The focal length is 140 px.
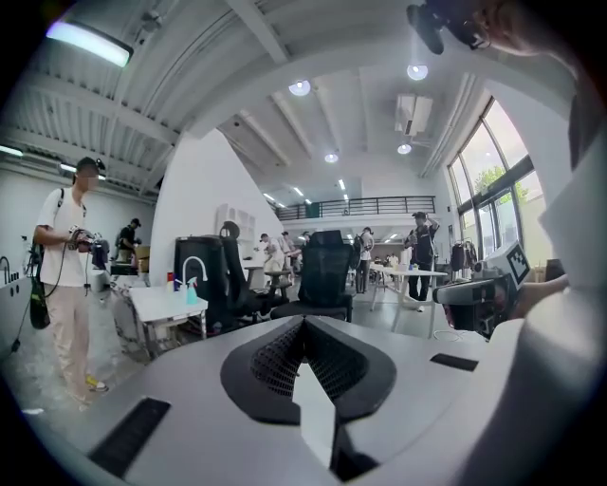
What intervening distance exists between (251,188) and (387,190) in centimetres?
556.7

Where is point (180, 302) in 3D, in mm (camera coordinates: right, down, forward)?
(-924, 443, 852)

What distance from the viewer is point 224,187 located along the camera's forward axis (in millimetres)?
2854

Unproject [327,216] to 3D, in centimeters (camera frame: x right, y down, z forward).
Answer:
(114.5, -122.6, 629.9)

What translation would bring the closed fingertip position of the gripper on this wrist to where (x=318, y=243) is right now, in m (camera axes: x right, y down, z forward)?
(0.155, -0.060, 1.340)

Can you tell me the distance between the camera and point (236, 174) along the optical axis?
3.232 meters

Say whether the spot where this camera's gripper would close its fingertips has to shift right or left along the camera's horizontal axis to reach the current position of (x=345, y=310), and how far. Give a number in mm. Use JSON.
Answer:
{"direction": "right", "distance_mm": 321}

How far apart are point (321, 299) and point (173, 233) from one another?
2.009m

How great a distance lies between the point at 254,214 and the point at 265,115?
4320 millimetres

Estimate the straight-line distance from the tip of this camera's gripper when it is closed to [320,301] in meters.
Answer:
1.270

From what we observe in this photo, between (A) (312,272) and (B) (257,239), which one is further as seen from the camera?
(B) (257,239)

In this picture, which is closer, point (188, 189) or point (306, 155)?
point (188, 189)

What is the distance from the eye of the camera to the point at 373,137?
4799mm

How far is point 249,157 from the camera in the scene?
255.50 inches

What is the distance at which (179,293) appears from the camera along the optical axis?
983mm

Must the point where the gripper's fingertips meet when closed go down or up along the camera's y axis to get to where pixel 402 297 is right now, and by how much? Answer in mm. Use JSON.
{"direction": "down", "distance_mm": 485}

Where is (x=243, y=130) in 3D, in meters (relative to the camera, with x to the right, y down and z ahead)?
(-2.526, -4.889, 4.942)

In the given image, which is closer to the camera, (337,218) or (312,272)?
(312,272)

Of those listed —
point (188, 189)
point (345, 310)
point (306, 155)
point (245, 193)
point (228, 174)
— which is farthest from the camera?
point (306, 155)

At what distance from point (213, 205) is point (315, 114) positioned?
5143 millimetres

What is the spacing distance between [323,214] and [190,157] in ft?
18.513

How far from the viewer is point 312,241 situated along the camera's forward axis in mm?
1469

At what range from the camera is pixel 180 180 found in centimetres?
154.2

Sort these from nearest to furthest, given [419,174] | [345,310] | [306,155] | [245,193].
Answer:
[345,310]
[245,193]
[419,174]
[306,155]

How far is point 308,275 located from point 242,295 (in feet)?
2.092

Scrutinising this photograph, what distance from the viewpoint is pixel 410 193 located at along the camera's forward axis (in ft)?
17.083

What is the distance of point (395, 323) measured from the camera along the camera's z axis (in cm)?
124.8
